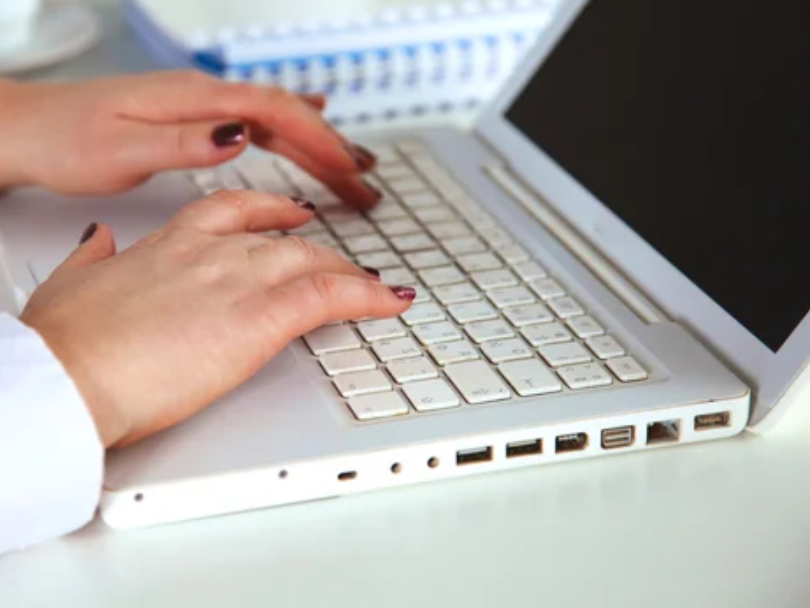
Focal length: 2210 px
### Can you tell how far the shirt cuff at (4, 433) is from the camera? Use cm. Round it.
Depth: 77 cm.

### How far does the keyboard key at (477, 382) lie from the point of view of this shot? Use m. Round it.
Approximately 0.83 m.

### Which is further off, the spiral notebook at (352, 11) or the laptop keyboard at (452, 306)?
It would be the spiral notebook.

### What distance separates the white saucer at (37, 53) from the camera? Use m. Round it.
It's about 1.15 m away.

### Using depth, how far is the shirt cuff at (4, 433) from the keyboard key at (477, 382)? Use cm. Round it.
Best guess: 18 cm.

